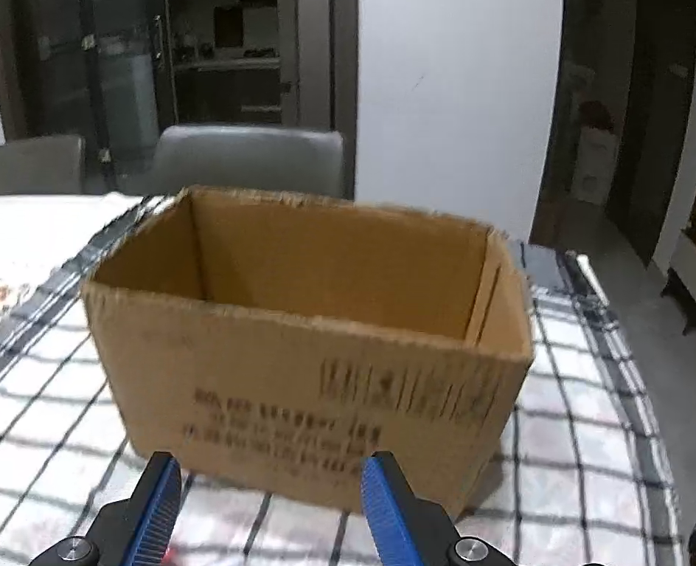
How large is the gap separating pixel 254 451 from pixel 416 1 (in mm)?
1301

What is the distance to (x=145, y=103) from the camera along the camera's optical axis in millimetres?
1551

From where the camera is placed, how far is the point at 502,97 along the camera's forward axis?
123.4cm

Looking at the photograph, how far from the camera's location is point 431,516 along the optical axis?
0.296ft

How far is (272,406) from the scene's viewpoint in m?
0.226

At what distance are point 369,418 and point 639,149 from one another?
10.760 feet

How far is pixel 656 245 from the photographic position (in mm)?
2294

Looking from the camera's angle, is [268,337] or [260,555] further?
[260,555]

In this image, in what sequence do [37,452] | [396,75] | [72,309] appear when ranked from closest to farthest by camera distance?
[37,452] < [72,309] < [396,75]

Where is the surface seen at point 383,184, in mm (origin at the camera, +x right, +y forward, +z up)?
(119, 1456, 318)

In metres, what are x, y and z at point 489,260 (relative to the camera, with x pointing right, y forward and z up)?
(0.099, 0.306, 0.017)

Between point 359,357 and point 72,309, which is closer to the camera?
point 359,357

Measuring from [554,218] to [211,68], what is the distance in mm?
2686

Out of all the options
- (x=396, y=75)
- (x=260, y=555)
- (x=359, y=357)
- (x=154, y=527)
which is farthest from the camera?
(x=396, y=75)

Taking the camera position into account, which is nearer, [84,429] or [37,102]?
[84,429]

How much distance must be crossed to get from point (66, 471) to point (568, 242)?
2.741 metres

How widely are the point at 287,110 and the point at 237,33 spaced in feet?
7.676

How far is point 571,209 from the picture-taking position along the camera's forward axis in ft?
9.870

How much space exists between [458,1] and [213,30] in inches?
118.03

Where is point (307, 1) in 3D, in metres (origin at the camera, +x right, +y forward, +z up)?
(-0.095, 1.327, 0.958)

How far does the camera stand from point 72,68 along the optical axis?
1494 millimetres

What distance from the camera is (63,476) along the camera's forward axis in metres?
0.266

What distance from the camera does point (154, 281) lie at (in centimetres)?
29.6
